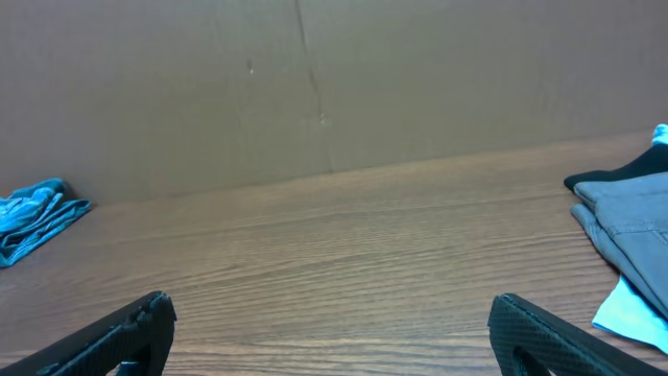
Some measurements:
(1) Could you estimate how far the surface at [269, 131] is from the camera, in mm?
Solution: 620
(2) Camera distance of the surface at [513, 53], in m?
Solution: 0.521
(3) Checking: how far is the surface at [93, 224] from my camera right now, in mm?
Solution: 662
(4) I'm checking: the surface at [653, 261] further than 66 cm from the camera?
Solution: No.
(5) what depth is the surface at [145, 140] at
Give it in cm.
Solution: 65.3
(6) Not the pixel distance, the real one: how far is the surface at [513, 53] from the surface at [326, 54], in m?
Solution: 0.292
